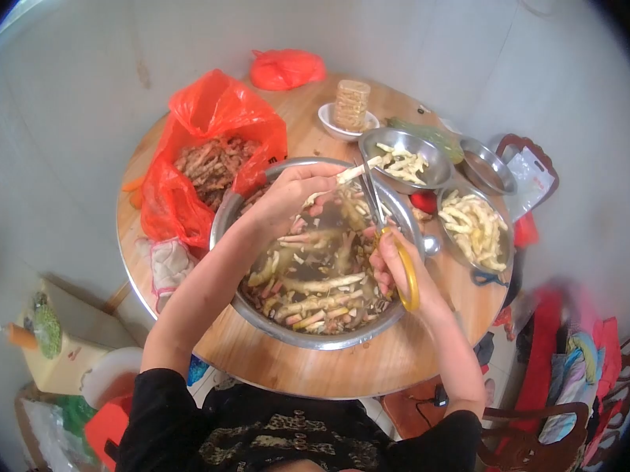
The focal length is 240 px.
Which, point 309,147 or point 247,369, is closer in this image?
point 247,369

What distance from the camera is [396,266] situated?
279 millimetres

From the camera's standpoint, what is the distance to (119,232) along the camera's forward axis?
46.7 centimetres

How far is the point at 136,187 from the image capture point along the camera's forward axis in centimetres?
47.8

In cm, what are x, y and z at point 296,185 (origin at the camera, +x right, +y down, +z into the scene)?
(-2.2, -6.1, 28.8)

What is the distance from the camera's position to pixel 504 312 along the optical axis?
1175mm

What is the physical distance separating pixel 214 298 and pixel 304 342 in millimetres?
136

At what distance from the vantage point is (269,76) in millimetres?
809

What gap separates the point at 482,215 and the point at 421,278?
33.3cm

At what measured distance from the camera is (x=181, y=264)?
407mm

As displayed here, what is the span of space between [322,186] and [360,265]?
17.0 cm

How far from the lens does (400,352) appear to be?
0.418m

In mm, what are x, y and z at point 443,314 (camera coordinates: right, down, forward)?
(172, 103, 278)

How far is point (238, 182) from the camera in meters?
0.426

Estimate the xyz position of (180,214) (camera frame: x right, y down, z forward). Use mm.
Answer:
(-269, -45, 431)

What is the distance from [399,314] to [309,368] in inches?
7.31

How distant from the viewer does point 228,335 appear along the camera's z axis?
391mm

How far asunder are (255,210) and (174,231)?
246 millimetres

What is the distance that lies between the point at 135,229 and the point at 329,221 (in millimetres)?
461
